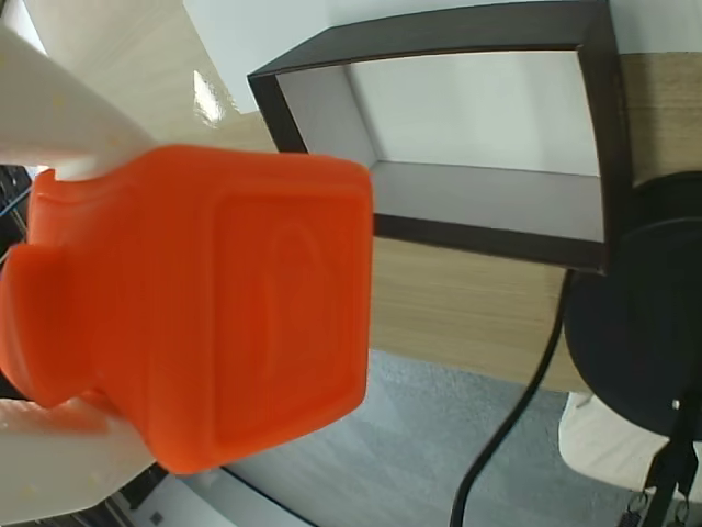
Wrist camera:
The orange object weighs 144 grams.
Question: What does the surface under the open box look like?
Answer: Light wood grain

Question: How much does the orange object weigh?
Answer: 144 grams

Question: whether the point at x=445, y=34 is farther from the viewer than the box at x=483, y=203
Reply YES or NO.
Answer: NO

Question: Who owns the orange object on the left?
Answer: Can't tell from the photo

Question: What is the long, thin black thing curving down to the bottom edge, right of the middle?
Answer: A black cable

